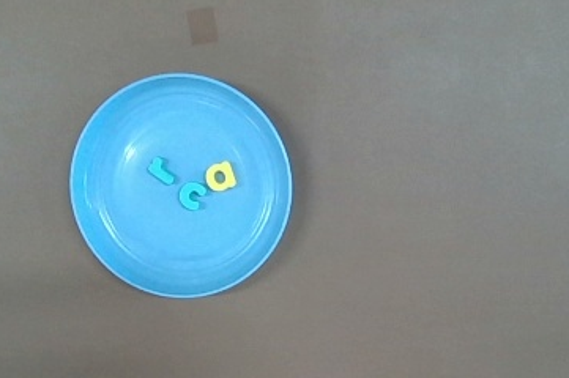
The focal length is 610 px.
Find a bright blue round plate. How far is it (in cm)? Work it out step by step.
Position in the image: (178, 178)
Endpoints: (181, 74), (181, 296)
Span in pixels = 296 − 74 = 222 px
Real span ≈ 19.7 cm
Depth = focal length × real span ÷ span in pixels = 610 × 19.7 ÷ 222 = 54.1 cm
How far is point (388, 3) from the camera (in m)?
0.526
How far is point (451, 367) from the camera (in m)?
0.583
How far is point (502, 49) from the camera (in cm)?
52.9
